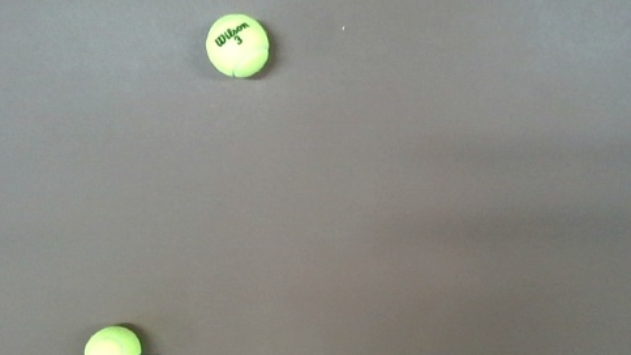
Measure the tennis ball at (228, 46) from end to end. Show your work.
Physical size ~ 6.8 cm
Opposite edges: (206, 46), (269, 46)
Size in the image = 269 - 206 = 63 px
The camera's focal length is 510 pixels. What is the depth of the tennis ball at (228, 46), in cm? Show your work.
Distance = focal length * physical size / size in the image = 510 * 6.8 / 63 = 55.0 cm
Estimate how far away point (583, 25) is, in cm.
60.4
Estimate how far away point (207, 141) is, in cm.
62.3
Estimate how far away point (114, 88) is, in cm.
60.5
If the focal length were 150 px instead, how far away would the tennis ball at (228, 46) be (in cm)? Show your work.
Distance = focal length * physical size / size in the image = 150 * 6.8 / 63 = 16.2 cm
